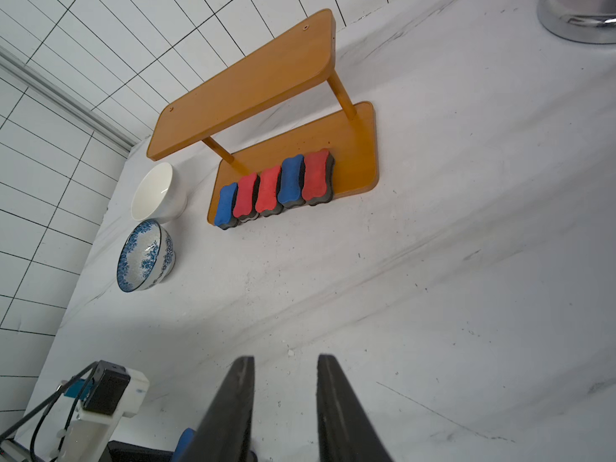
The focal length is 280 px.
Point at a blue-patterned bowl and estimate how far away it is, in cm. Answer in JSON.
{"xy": [145, 256], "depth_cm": 53.3}
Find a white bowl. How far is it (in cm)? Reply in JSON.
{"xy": [162, 204], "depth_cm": 50.5}
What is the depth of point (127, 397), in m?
0.267
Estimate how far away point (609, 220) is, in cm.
22.2
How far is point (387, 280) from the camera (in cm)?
29.4
